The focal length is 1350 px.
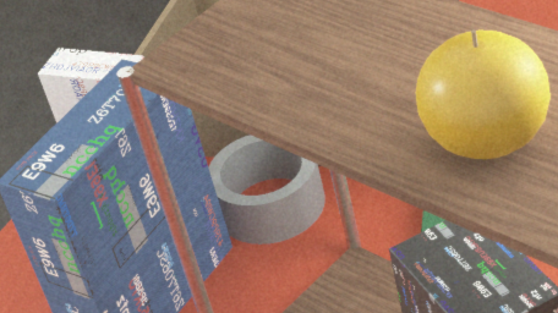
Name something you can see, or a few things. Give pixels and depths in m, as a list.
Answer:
- box (113, 223): 1.069 m

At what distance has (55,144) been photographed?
1055mm

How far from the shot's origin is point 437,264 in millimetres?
907

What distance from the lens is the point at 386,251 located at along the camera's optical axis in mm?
1184

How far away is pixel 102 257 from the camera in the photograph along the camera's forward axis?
106.6 centimetres

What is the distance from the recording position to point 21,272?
49.47 inches

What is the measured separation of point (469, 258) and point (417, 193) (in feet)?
0.518

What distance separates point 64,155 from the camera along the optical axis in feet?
3.418

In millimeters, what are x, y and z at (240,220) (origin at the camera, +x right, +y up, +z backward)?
(-35, -58, -1209)

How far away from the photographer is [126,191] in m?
1.074

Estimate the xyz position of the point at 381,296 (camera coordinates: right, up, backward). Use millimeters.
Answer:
(85, -117, -1133)

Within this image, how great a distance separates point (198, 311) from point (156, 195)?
11.0 centimetres

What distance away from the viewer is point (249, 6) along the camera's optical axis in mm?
944

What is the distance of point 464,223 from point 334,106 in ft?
0.437
